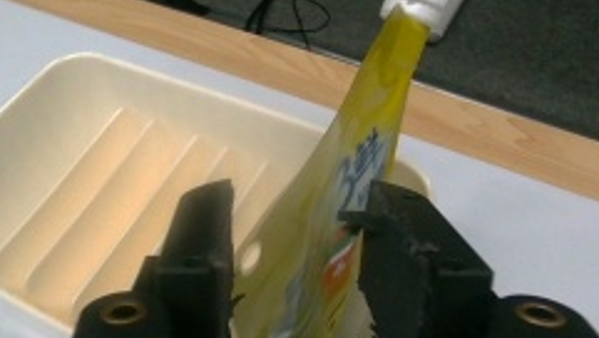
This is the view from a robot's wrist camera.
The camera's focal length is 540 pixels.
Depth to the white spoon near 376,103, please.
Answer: The camera can't see the white spoon from here.
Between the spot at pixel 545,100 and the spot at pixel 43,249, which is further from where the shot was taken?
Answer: the spot at pixel 545,100
